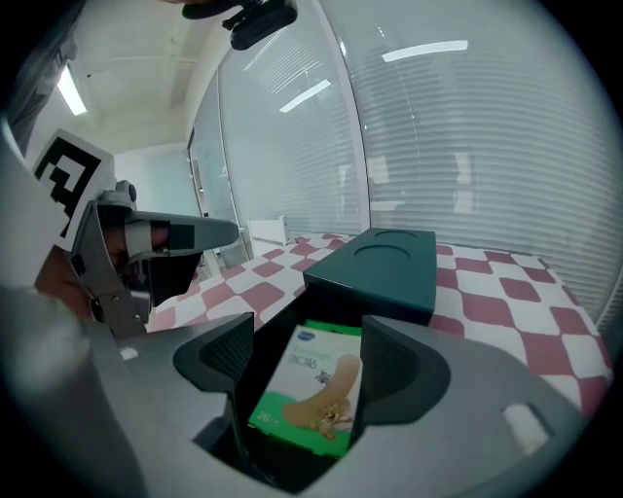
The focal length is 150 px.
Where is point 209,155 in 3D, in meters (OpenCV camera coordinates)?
(-1.021, -0.911, 1.161)

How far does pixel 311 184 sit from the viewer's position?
1.870 ft

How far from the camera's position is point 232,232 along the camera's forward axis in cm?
12.8

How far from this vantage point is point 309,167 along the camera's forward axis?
549 millimetres

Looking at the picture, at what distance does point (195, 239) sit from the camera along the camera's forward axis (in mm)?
94

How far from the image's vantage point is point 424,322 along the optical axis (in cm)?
10.7

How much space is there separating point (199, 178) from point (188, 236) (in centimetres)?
304.9

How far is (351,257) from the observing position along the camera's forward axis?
223 millimetres

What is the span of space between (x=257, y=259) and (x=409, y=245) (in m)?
0.407

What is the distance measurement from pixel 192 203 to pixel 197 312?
9.445ft

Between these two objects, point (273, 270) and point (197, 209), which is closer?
point (273, 270)

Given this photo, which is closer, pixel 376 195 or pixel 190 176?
pixel 376 195

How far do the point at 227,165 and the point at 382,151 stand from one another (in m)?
1.116

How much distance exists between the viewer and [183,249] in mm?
87

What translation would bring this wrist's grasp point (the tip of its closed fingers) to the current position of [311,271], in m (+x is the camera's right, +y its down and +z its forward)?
(0.006, -0.017, 0.094)

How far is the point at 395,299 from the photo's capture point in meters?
0.124

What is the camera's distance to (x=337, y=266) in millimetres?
202

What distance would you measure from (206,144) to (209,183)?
0.421m

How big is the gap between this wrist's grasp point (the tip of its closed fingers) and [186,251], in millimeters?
100

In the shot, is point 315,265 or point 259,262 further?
point 259,262

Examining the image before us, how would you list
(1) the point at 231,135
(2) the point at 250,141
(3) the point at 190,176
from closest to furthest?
(2) the point at 250,141 < (1) the point at 231,135 < (3) the point at 190,176

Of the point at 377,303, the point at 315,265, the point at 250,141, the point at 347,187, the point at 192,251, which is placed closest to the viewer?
the point at 192,251

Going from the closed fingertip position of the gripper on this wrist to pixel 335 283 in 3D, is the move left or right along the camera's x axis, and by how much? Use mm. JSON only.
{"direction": "right", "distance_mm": 35}

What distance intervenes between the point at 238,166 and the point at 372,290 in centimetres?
111.4

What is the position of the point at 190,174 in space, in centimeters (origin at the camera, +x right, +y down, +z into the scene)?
(-216.5, -127.4, 203.0)

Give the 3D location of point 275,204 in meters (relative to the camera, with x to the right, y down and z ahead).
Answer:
(-0.191, -0.221, 0.761)
